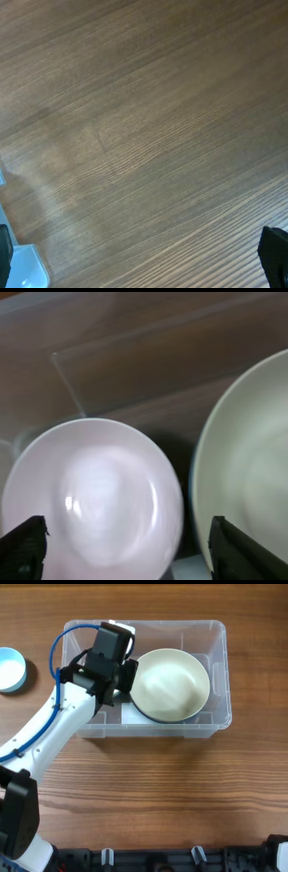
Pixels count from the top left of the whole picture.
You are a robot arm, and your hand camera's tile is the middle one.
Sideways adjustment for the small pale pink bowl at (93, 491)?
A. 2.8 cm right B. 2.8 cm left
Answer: B
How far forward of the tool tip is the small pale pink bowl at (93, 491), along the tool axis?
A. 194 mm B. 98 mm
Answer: B
